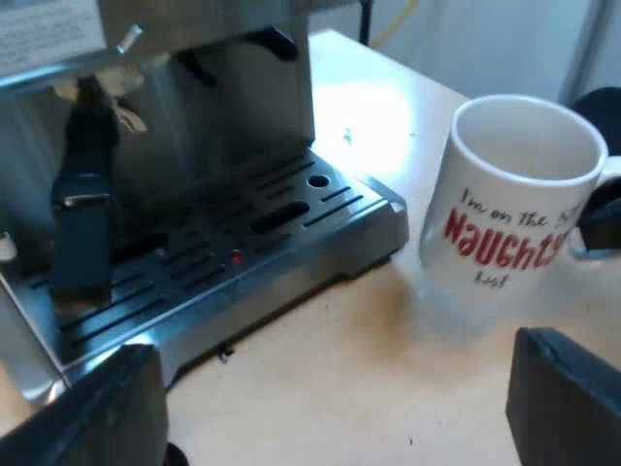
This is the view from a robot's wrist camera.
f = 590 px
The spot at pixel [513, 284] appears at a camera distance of 0.34 m.
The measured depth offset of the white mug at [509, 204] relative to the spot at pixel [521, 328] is 0.18 m.
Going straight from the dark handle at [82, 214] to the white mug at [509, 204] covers 0.20 m.
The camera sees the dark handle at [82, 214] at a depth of 0.24 m.
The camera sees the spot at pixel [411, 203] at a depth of 0.59 m.
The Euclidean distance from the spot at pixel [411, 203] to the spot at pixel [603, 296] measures 0.19 m.
